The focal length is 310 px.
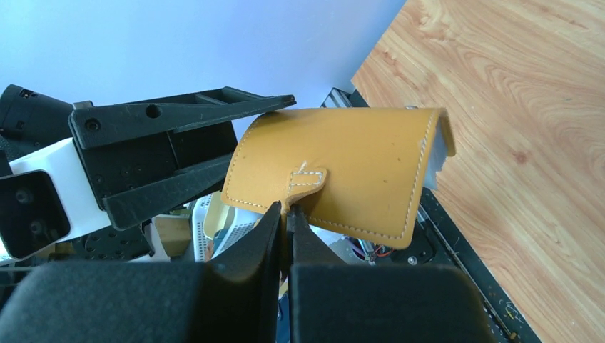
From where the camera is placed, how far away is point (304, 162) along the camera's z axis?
0.501 ft

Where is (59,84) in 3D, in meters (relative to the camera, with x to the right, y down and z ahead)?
(-0.395, -0.140, 0.500)

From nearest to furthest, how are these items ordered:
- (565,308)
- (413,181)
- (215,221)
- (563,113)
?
(413,181) → (565,308) → (563,113) → (215,221)

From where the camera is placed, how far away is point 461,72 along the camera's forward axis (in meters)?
0.441

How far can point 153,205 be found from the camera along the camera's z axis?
17.9 cm

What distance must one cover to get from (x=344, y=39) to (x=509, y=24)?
0.284m

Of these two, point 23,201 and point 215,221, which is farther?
point 215,221

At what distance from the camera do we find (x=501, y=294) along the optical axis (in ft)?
1.183

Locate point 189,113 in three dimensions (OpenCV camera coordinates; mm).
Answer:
(-63, -32, 176)

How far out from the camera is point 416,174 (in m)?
0.129

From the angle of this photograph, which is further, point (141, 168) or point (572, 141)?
point (572, 141)

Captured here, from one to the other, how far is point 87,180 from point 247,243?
0.135 meters

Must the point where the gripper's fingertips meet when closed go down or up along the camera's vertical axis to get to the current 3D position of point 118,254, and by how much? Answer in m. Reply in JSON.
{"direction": "down", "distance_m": 0.063}

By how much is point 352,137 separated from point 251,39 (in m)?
0.471

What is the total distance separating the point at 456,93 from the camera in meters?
0.443

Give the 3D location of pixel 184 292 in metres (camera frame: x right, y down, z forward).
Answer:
(-0.012, 0.013, 0.032)

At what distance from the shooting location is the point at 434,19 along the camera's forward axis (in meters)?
0.490

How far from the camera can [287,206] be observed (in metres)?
0.135

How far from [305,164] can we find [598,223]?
0.332 metres

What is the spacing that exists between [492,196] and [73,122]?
16.93 inches

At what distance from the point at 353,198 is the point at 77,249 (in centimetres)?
28.2

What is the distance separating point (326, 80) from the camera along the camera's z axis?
660 mm

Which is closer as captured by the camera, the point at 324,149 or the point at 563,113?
the point at 324,149

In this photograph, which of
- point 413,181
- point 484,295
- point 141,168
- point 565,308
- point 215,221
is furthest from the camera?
point 215,221

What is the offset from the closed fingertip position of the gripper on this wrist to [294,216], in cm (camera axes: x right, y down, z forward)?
(0.4, -0.1, -2.8)

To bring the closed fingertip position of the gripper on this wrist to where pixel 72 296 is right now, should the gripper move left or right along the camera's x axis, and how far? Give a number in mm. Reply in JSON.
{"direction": "left", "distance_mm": 18}

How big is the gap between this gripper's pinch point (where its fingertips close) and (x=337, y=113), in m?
0.056
